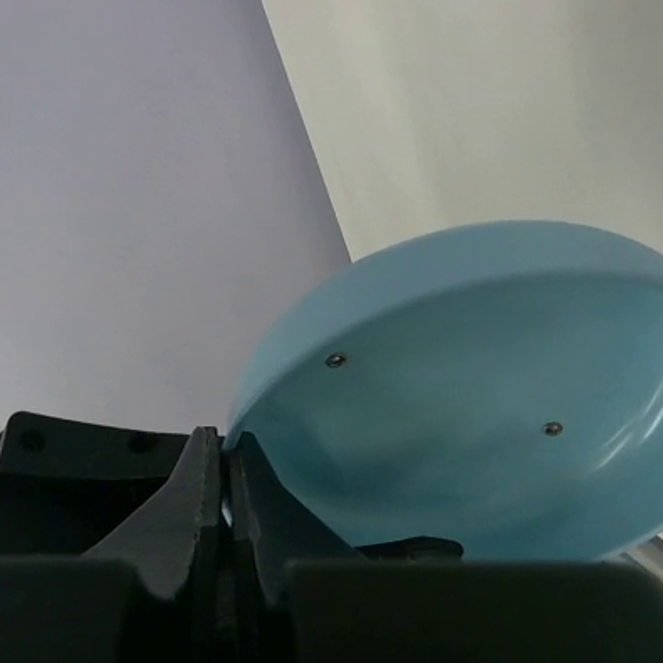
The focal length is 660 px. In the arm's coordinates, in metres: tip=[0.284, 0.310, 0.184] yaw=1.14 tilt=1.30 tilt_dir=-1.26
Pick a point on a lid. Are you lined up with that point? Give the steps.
Lid: at (514, 396)
Where the gripper would land if it went straight down: (315, 404)
Gap right in the image ≈ 0.016 m
Gap up in the image ≈ -0.003 m
Image right, in the arm's axes = (cos(yaw), sin(yaw)) = (cos(1.14), sin(1.14)) = (0.418, 0.909)
Image up, in the arm's axes = (-sin(yaw), cos(yaw)) = (-0.909, 0.418)
Move = gap right × image right + gap up × image up = 0.016 × (0.418, 0.909) + (-0.003) × (-0.909, 0.418) = (0.009, 0.013) m
Goal = tip + move = (0.284, 0.310) + (0.009, 0.013) = (0.293, 0.323) m
Distance to move = √(0.009² + 0.013²) = 0.016 m
Lined up (within 0.02 m)? 0.016 < 0.02, so yes
